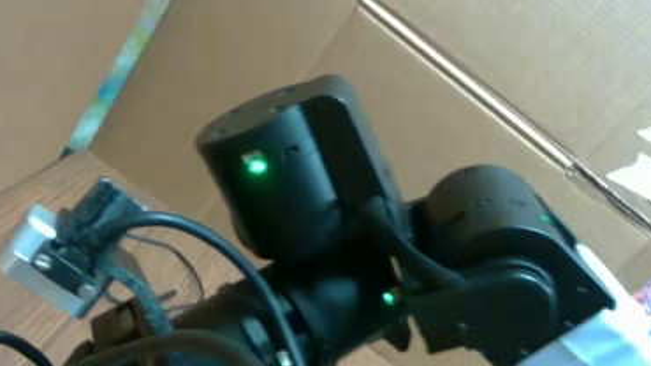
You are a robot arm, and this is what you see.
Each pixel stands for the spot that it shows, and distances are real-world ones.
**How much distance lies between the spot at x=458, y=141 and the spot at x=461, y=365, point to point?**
about 39.6cm

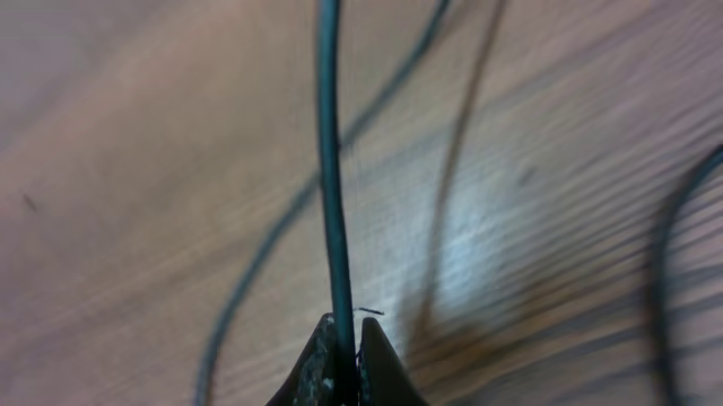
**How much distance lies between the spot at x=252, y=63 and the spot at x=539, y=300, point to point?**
about 17.5cm

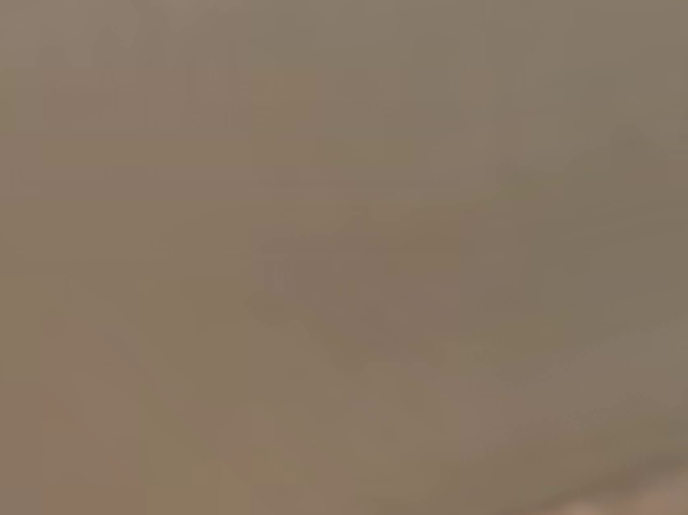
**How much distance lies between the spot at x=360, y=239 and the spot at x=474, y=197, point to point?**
about 7.2cm

